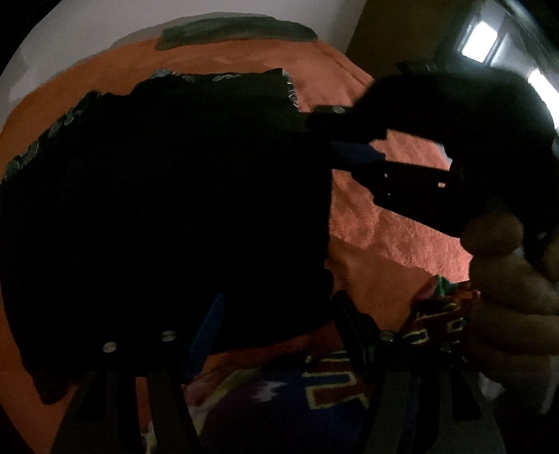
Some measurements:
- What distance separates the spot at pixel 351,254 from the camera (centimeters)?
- Roughly 22.5 cm
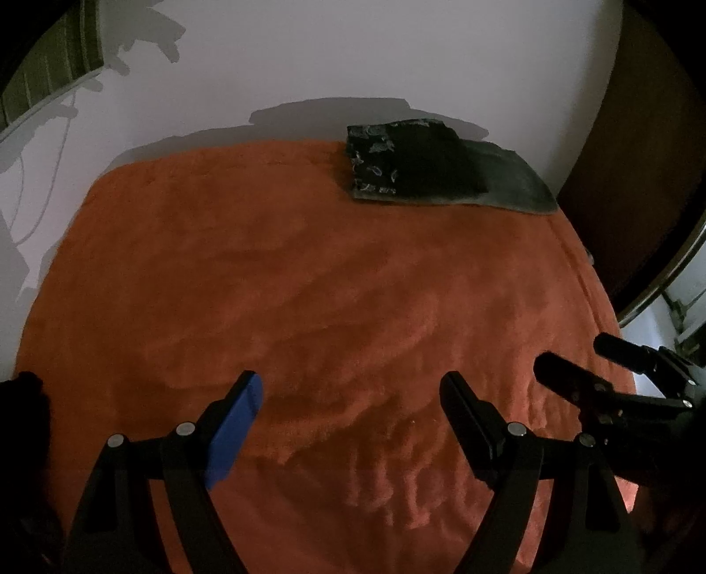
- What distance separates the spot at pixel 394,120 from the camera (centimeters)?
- Roughly 70.2 cm
